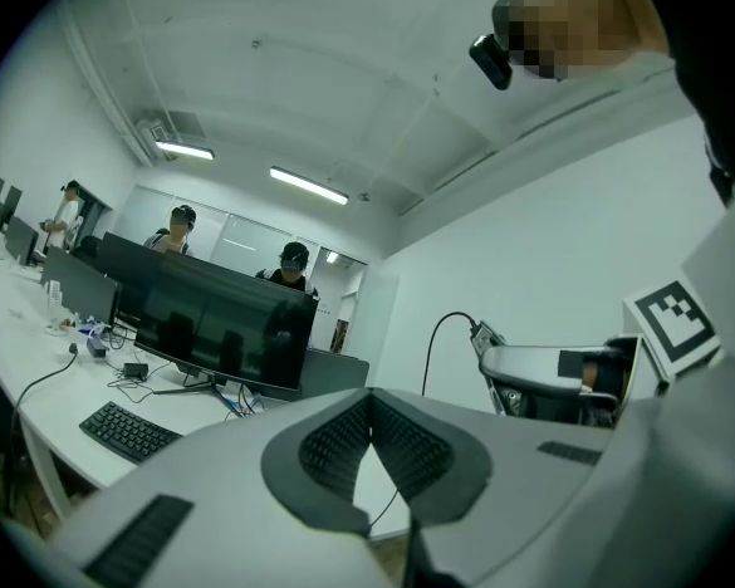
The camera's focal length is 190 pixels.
Q: What's the distance from my viewpoint to the spot at pixel (322, 253)? (in m) Just the number.
A: 3.5
Q: How far is the spot at pixel (460, 359) away from the spot at pixel (249, 186)? (in m) Just the number.
A: 3.9
Q: what depth is the spot at pixel (454, 194) at
(in m) Just the number.
A: 2.4
